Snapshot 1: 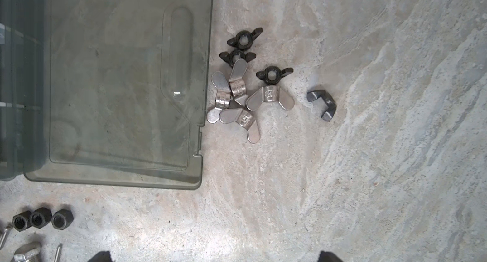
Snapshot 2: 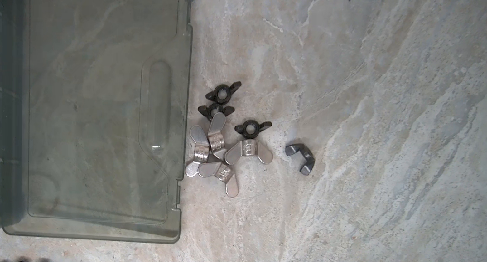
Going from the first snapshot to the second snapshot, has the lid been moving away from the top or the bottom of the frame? the top
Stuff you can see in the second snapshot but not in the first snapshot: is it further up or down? up
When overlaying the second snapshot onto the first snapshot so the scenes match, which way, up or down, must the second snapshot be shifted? up
